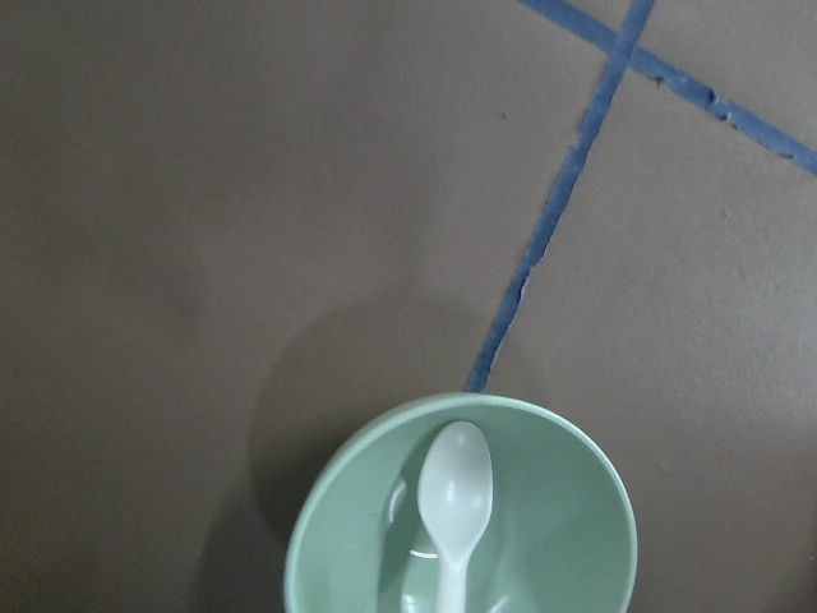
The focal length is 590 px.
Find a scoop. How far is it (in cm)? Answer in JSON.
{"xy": [455, 492], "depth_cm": 25.2}
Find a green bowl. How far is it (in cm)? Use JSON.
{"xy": [557, 545], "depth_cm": 25.0}
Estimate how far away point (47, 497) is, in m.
0.241
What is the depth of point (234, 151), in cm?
23.7
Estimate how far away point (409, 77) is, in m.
0.246
